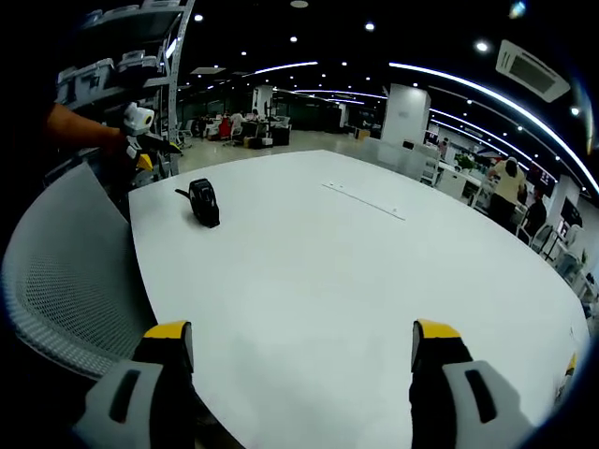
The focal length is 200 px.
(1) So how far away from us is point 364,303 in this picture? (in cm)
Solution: 27.0 centimeters
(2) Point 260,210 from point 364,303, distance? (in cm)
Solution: 32.0 centimeters
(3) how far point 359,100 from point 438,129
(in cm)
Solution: 295.9 centimeters
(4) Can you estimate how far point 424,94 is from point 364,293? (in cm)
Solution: 696.4 centimeters
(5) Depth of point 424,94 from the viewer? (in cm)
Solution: 421.5 centimeters
